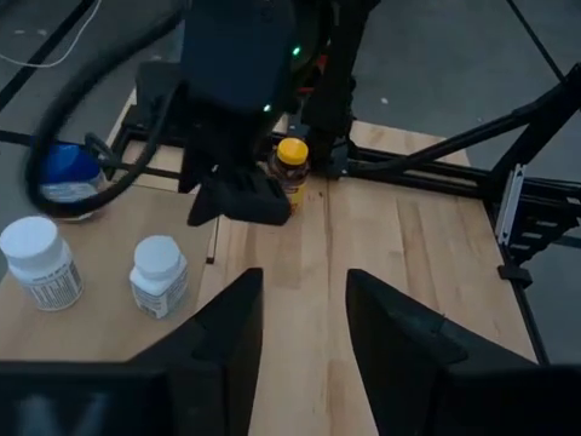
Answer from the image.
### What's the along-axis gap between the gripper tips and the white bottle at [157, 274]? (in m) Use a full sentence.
To be level with the white bottle at [157, 274], the gripper must still advance 0.206 meters.

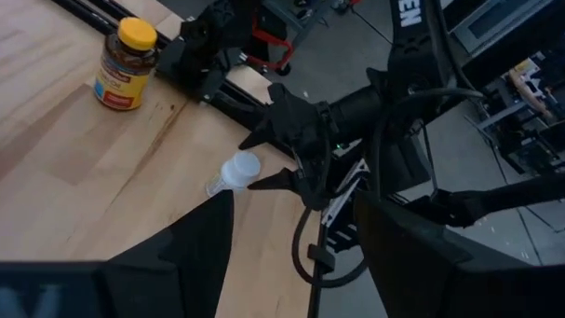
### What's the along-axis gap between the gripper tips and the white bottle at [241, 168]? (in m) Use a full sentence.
To be level with the white bottle at [241, 168], the gripper must still advance 0.299 meters.

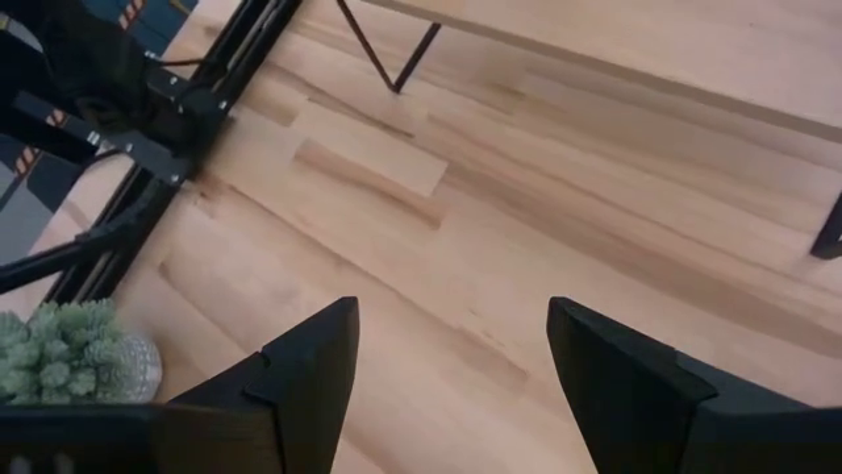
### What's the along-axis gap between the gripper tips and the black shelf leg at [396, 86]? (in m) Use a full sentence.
To be level with the black shelf leg at [396, 86], the gripper must still advance 0.409 meters.

